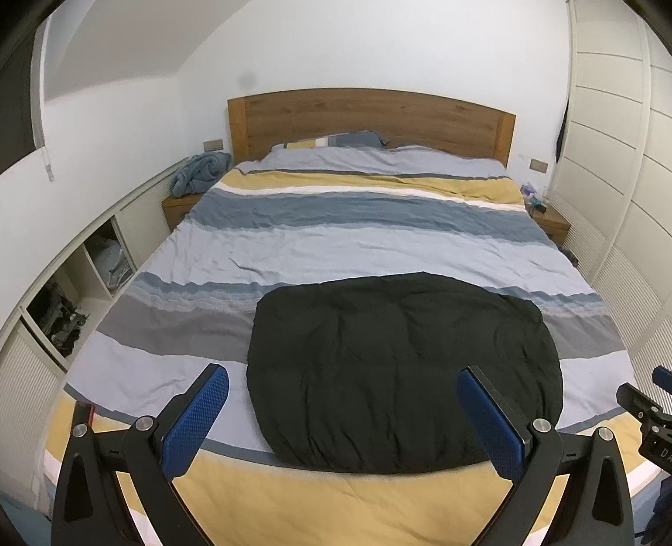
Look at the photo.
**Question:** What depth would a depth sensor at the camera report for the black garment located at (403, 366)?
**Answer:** 35.5 centimeters

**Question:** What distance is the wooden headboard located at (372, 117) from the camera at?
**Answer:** 141.4 centimeters

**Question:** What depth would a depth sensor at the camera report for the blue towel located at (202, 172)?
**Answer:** 145.7 centimeters

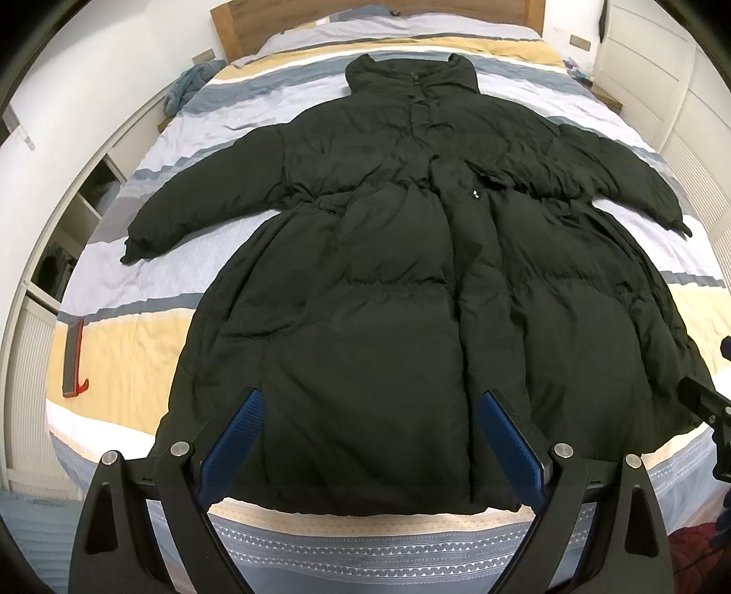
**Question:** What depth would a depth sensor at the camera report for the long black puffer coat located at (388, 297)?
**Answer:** 22.2 centimeters

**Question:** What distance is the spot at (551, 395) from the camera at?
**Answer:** 16.7 centimeters

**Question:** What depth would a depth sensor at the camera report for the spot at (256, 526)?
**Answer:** 19.2 centimeters

